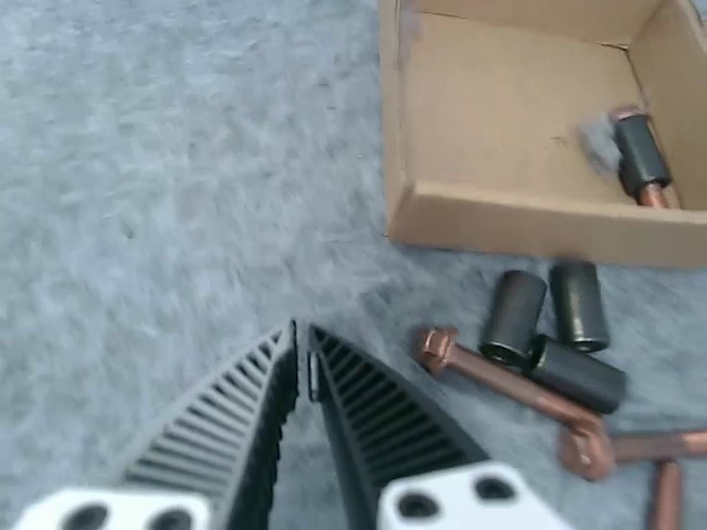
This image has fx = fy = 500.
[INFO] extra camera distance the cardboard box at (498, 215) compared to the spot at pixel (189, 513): 102 mm
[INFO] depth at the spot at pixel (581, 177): 227 mm
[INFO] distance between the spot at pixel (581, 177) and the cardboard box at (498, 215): 80 mm
